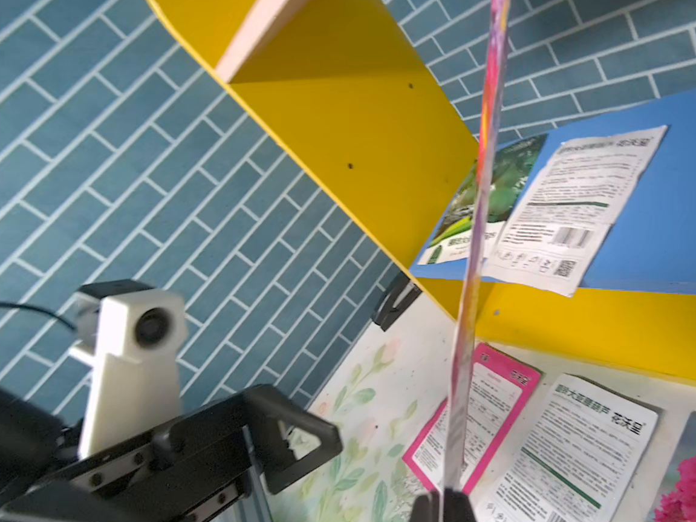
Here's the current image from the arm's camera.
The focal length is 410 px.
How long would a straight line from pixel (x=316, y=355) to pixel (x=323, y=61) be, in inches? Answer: 21.5in
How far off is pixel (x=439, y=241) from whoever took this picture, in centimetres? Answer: 48.0cm
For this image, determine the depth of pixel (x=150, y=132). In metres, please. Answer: 0.694m
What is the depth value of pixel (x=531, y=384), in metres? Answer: 0.426m
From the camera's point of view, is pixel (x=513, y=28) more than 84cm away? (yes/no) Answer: no
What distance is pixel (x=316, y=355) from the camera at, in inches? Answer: 33.2in
